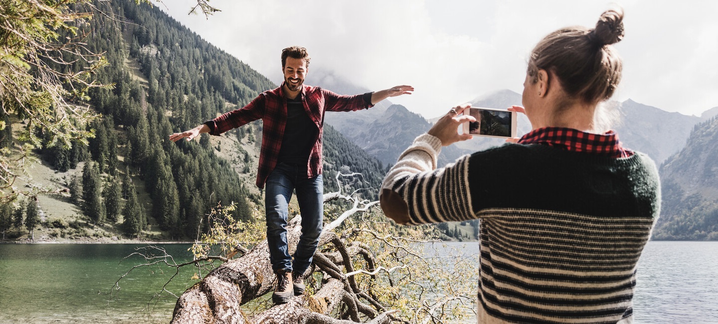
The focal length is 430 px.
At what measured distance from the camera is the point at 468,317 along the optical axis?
34.5 feet

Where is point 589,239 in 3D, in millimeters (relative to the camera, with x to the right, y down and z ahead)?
(647, 217, 1205)

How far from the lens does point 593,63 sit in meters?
1.26

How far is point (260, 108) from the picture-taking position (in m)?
4.32

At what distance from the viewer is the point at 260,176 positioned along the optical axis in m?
4.22

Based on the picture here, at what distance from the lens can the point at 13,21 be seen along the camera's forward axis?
518 cm

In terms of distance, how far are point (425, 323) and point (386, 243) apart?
2.29 metres

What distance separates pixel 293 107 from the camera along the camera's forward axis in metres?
4.28

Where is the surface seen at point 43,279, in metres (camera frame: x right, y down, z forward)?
(-31.15, 11.60, 42.31)

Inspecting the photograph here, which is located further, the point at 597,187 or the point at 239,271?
the point at 239,271

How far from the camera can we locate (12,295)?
109 ft

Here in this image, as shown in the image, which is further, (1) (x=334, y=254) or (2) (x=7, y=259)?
(2) (x=7, y=259)

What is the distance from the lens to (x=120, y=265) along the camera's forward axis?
54938 mm

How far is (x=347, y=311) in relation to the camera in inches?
306

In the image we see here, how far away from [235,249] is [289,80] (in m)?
3.08

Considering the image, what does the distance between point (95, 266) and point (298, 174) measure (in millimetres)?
61428

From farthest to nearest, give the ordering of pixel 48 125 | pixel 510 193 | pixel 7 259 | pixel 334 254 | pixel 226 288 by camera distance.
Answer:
1. pixel 7 259
2. pixel 334 254
3. pixel 48 125
4. pixel 226 288
5. pixel 510 193

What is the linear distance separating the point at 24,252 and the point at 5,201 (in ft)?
281

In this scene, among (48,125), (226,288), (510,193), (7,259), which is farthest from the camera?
(7,259)

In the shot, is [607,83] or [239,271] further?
[239,271]

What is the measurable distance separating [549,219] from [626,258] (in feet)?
1.04

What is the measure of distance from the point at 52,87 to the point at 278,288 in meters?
5.02

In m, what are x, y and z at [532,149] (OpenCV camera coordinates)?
(0.48, -0.03, 1.18)
